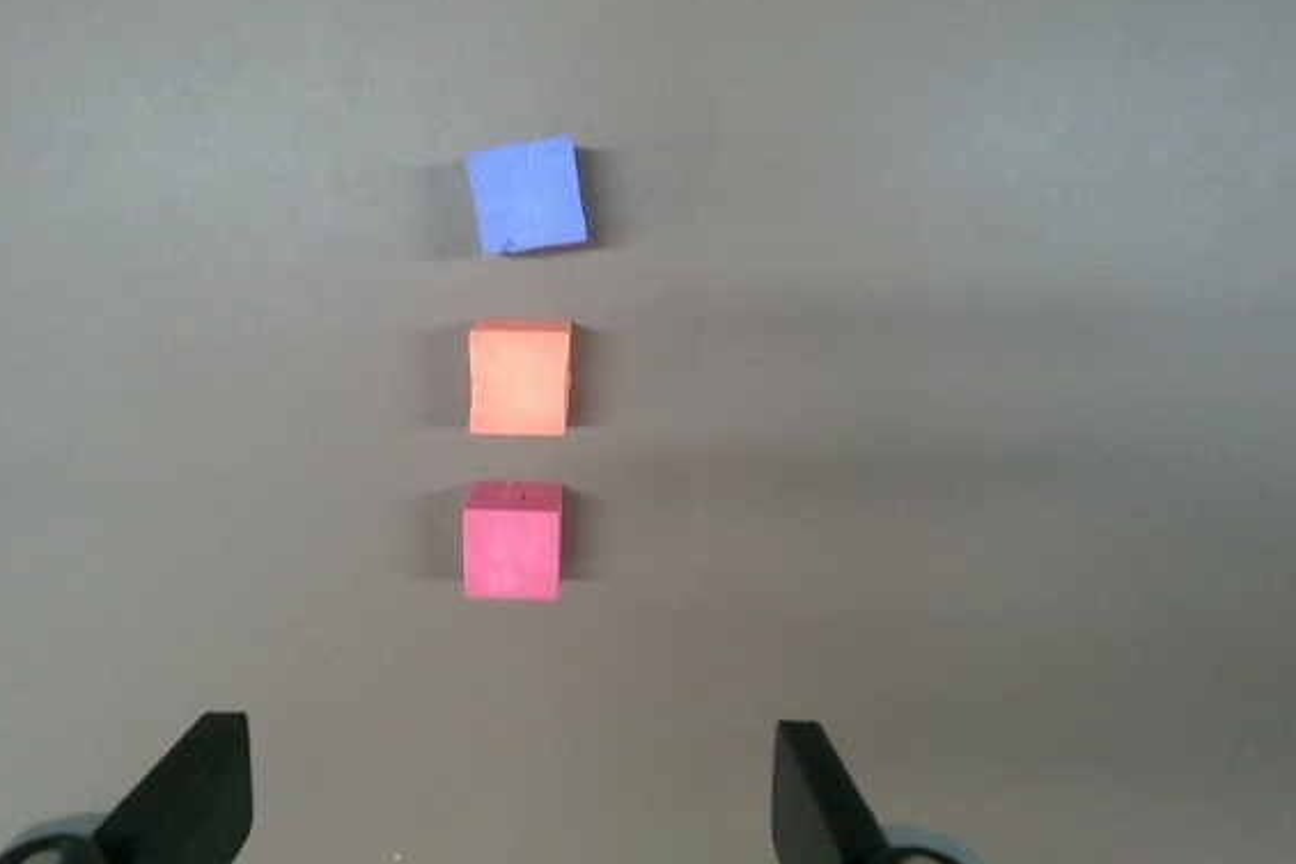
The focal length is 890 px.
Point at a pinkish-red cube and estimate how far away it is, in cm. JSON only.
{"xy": [512, 519], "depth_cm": 55.5}
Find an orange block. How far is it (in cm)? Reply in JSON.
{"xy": [519, 356], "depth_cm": 53.0}
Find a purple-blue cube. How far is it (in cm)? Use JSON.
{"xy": [524, 184], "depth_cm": 50.8}
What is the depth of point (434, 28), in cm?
54.3
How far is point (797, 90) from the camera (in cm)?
54.8
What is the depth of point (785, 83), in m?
0.55
